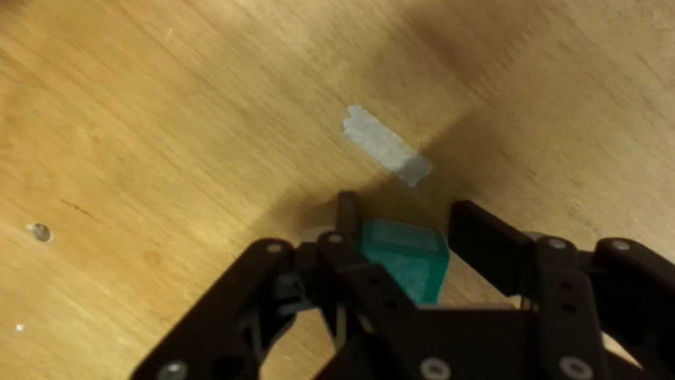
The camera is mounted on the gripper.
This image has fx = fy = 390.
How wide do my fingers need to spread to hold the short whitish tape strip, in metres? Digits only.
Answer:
0.013
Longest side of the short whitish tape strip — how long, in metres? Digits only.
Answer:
0.038
